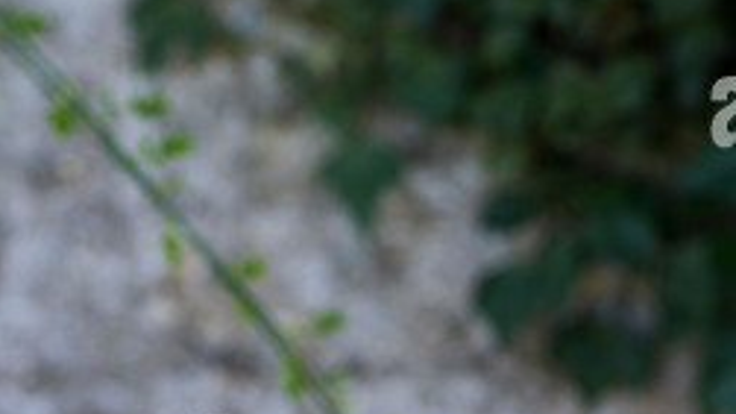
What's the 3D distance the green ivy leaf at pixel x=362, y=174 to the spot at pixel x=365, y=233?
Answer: ~3.1 centimetres
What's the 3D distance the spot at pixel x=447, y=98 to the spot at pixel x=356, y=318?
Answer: ~12.7 centimetres
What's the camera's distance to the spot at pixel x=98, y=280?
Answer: That's 136.5 centimetres.
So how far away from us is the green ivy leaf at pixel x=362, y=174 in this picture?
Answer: 134.0 centimetres from the camera.
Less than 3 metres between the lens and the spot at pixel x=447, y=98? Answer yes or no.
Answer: yes
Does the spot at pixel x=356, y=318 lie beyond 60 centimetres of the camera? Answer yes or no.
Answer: yes
